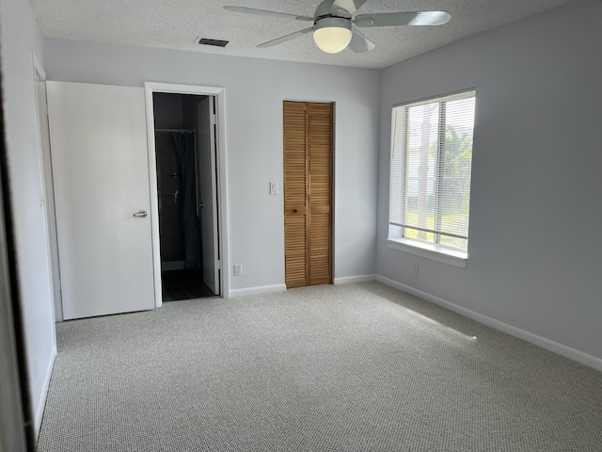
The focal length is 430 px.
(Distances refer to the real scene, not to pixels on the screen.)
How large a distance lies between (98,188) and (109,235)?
1.44ft

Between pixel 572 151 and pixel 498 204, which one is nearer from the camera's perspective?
pixel 572 151

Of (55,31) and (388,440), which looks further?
(55,31)

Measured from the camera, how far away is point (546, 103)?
3197mm

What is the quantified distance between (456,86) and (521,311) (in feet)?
6.73

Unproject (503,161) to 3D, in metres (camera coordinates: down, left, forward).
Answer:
(-0.53, -1.66, 3.56)

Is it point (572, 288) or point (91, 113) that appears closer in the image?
point (572, 288)

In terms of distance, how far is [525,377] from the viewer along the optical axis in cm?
287

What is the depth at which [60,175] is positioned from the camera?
376 cm

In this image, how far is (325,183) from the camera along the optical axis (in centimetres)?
504

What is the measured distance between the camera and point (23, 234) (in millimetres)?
2168

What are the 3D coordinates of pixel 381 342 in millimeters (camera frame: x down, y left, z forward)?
(921, -638, 3445)

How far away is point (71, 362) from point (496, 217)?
137 inches

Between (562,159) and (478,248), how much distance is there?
1.04 m

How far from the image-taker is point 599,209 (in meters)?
2.90

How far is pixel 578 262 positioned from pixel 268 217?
287cm

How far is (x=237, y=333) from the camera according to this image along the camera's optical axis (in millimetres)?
3623

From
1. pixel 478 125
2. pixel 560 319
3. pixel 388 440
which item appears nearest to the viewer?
pixel 388 440

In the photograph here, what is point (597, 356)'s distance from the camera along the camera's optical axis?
296 cm

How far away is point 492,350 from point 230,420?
80.0 inches

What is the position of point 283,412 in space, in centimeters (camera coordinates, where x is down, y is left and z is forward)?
(106, 10, 246)

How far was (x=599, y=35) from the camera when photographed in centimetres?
285

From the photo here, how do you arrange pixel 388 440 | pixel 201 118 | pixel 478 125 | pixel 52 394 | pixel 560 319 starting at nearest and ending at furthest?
pixel 388 440 < pixel 52 394 < pixel 560 319 < pixel 478 125 < pixel 201 118
